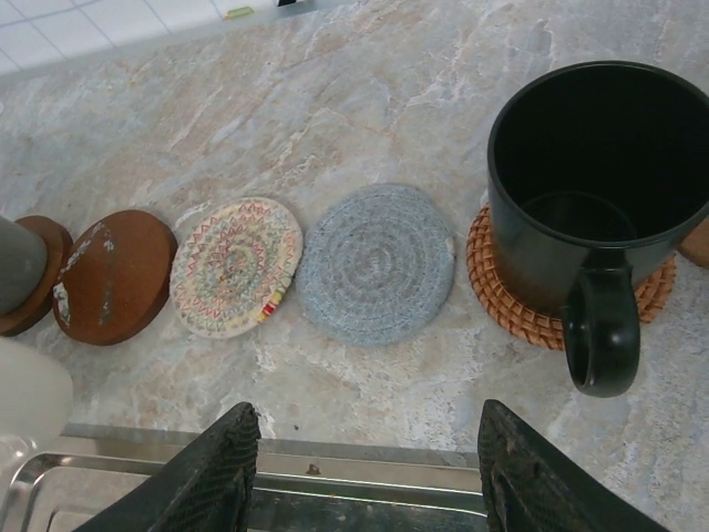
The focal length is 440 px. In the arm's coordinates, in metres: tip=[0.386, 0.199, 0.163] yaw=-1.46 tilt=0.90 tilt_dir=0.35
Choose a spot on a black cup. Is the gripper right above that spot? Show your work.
Black cup: pixel (599, 146)
Spot straight below the gripper: (451, 442)
Offset right in the picture ≈ 0.086 m
Offset up in the picture ≈ 0.126 m
Picture right, in the arm's axes = (cos(yaw), sin(yaw)) = (cos(-1.46), sin(-1.46)) = (0.111, -0.994)
Picture up, in the arm's axes = (-sin(yaw), cos(yaw)) = (0.994, 0.111)
Move = offset right * picture right + offset up * picture up = 0.086 * (0.111, -0.994) + 0.126 * (0.994, 0.111) = (0.135, -0.071) m
Target = tip + move = (0.386, 0.199) + (0.135, -0.071) = (0.521, 0.128) m
Length of the move = sqrt(0.135^2 + (-0.071)^2) = 0.153 m
Lined up (within 0.02 m)? 0.153 >= 0.02, so no
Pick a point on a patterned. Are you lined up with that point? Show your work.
Patterned: pixel (235, 266)
Spot straight below the gripper: (451, 442)
Offset right in the picture ≈ -0.139 m
Offset up in the picture ≈ 0.116 m
Picture right, in the arm's axes = (cos(yaw), sin(yaw)) = (cos(-1.46), sin(-1.46)) = (0.111, -0.994)
Picture up, in the arm's axes = (-sin(yaw), cos(yaw)) = (0.994, 0.111)
Move = offset right * picture right + offset up * picture up = -0.139 * (0.111, -0.994) + 0.116 * (0.994, 0.111) = (0.100, 0.151) m
Target = tip + move = (0.386, 0.199) + (0.100, 0.151) = (0.486, 0.350) m
Length of the move = sqrt(0.100^2 + 0.151^2) = 0.181 m
Lined up (within 0.02 m)? 0.181 >= 0.02, so no
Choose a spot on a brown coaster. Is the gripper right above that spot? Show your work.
Brown coaster: pixel (114, 277)
Spot straight below the gripper: (451, 442)
Offset right in the picture ≈ -0.241 m
Offset up in the picture ≈ 0.118 m
Picture right, in the arm's axes = (cos(yaw), sin(yaw)) = (cos(-1.46), sin(-1.46)) = (0.111, -0.994)
Picture up, in the arm's axes = (-sin(yaw), cos(yaw)) = (0.994, 0.111)
Move = offset right * picture right + offset up * picture up = -0.241 * (0.111, -0.994) + 0.118 * (0.994, 0.111) = (0.091, 0.253) m
Target = tip + move = (0.386, 0.199) + (0.091, 0.253) = (0.477, 0.452) m
Length of the move = sqrt(0.091^2 + 0.253^2) = 0.269 m
Lined up (within 0.02 m)? 0.269 >= 0.02, so no
